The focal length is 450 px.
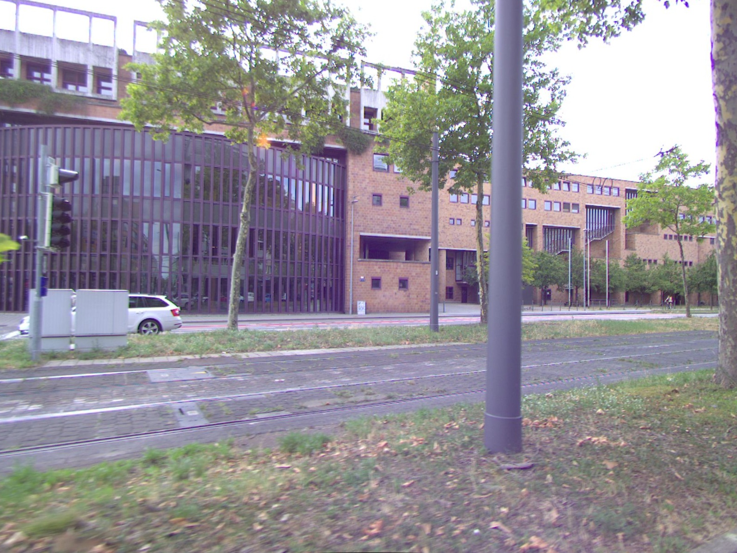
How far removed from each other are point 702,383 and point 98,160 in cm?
3267

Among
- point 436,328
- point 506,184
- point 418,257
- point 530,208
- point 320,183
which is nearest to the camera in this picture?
point 506,184

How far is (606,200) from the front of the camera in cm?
7628

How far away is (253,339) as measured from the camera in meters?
12.7

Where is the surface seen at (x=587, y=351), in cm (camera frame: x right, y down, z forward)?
(573, 190, 1180)

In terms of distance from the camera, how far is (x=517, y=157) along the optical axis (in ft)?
12.9

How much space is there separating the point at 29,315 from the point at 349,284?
1040 inches

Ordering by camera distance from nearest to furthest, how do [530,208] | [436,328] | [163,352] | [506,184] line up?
[506,184]
[163,352]
[436,328]
[530,208]

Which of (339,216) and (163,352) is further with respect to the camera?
(339,216)

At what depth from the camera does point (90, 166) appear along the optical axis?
29055 mm

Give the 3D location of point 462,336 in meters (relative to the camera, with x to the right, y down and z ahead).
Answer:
(3.18, 1.93, 15.26)

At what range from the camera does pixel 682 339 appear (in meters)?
15.3

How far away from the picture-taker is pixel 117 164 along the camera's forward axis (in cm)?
2903

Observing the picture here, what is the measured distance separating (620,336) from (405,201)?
2404 cm

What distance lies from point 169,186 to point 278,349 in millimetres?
22170

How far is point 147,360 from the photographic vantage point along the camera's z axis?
988 centimetres

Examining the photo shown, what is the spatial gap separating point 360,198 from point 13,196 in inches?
919

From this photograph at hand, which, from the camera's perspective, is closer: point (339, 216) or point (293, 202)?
point (293, 202)

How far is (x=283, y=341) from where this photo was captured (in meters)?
12.8

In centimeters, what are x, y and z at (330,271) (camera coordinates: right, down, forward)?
(-308, -37, 3641)

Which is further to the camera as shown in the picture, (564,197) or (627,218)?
(564,197)

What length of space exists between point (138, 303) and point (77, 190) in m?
18.4

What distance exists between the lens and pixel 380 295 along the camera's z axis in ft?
122
